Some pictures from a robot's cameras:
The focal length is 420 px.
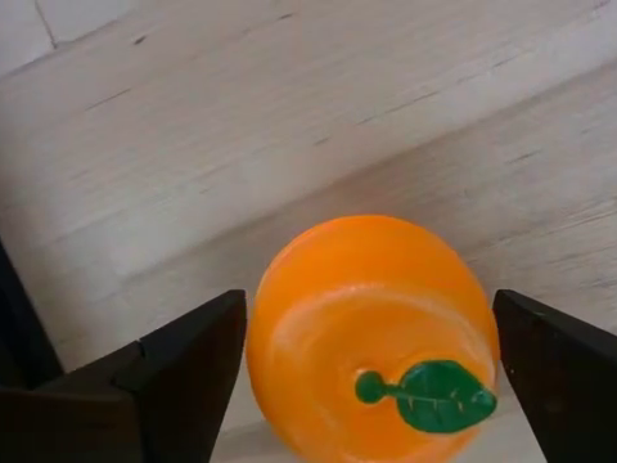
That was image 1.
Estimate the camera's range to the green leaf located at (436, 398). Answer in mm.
71
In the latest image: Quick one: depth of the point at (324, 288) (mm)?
75
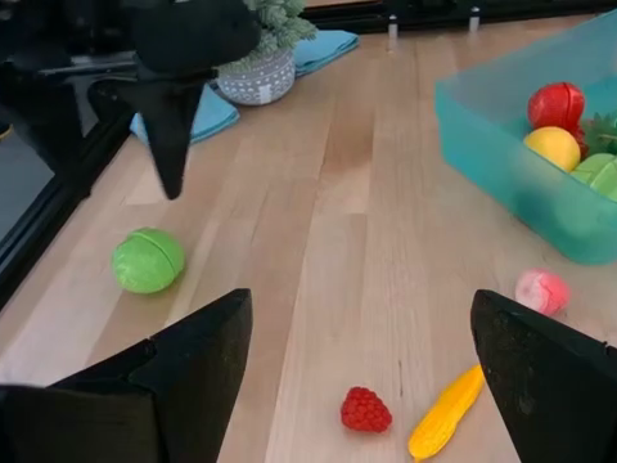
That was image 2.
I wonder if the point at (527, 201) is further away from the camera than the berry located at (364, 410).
Yes.
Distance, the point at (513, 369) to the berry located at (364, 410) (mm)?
149
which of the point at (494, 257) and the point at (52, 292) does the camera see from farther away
point at (52, 292)
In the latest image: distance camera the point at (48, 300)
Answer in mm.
337
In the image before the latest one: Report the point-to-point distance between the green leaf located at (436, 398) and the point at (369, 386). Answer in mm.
12
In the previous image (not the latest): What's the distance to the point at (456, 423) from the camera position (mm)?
71
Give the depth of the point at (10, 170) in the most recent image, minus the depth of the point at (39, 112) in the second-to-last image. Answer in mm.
1976
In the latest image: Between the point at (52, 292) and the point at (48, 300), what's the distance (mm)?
7
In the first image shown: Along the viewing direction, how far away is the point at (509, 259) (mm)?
93
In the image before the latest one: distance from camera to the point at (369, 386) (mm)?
74
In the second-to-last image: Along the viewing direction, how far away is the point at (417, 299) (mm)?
73
